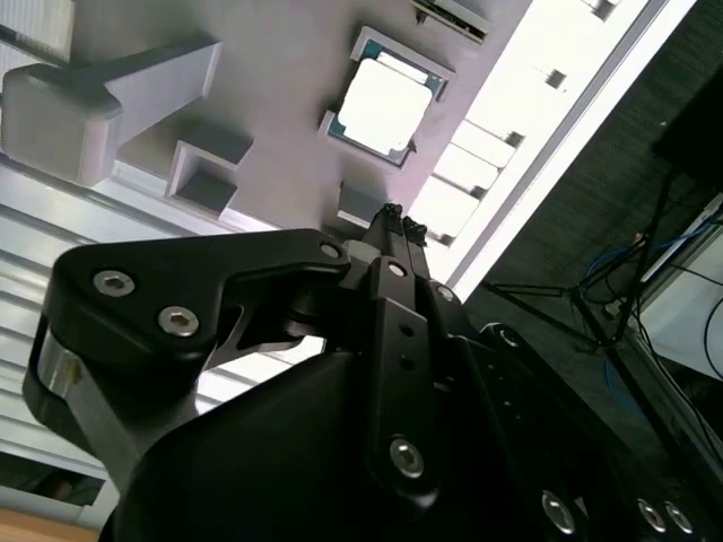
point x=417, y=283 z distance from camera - 130 millimeters
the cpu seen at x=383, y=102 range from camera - 245 millimeters
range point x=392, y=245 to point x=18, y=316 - 364 millimeters
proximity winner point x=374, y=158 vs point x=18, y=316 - Point x=374, y=158
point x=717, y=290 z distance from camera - 1152 millimeters
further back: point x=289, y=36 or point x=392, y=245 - Point x=289, y=36
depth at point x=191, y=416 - 72 millimeters
